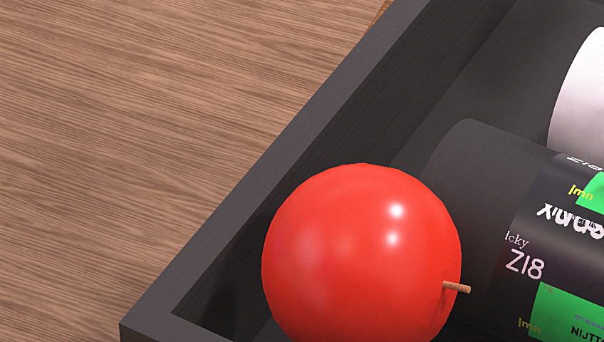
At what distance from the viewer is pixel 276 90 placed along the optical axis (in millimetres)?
1914

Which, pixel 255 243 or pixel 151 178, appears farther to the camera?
pixel 151 178

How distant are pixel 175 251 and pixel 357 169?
3.627ft

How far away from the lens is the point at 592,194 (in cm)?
68.5

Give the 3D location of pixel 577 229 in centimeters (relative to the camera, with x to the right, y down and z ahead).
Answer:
(10.2, 2.2, 67.7)

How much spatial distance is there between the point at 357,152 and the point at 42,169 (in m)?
1.102

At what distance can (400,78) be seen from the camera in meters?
0.775

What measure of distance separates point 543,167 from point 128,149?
3.882ft

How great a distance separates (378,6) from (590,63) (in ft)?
4.189

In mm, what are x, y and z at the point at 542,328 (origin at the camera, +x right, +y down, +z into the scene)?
(90, 59, 686)

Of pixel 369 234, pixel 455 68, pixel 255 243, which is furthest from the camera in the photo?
pixel 455 68

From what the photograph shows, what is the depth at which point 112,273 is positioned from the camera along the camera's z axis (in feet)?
5.668

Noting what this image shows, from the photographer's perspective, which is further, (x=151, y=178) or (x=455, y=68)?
(x=151, y=178)

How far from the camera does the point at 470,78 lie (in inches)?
33.29

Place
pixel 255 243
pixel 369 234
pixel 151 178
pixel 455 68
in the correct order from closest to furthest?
1. pixel 369 234
2. pixel 255 243
3. pixel 455 68
4. pixel 151 178

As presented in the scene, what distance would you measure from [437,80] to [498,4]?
0.207 feet

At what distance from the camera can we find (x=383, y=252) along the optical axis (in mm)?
632

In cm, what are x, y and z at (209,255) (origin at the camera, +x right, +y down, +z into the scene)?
(-3.4, 3.1, 66.6)

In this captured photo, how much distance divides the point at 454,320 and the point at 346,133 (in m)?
0.087

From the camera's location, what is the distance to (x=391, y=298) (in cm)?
63.3

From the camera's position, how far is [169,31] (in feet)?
6.494

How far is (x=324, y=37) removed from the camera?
6.482 ft
